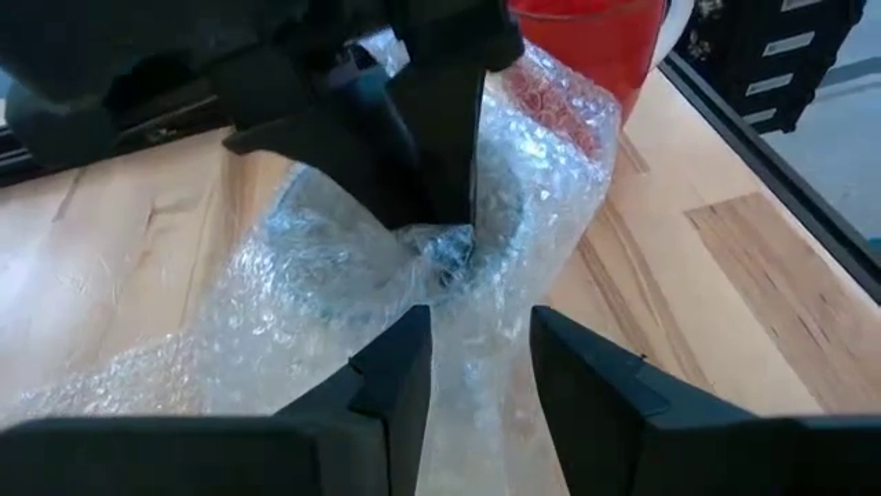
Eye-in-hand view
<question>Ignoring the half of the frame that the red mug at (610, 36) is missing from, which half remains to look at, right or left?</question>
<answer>Right</answer>
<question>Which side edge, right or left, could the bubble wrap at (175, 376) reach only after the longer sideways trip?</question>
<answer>Right</answer>
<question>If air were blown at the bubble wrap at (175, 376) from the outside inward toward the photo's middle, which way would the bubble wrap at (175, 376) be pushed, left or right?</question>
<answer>Right</answer>
